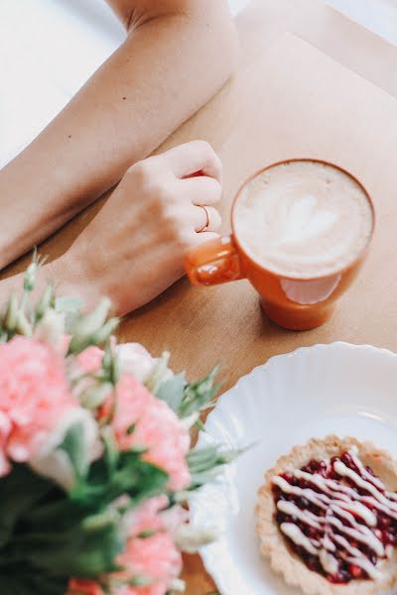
the orange ceramic mug z-depth = 56.5 centimeters
breadth of the orange ceramic mug = 10.4 centimeters
length estimate for the pink carnation located at (150, 429) = 6.0 centimeters
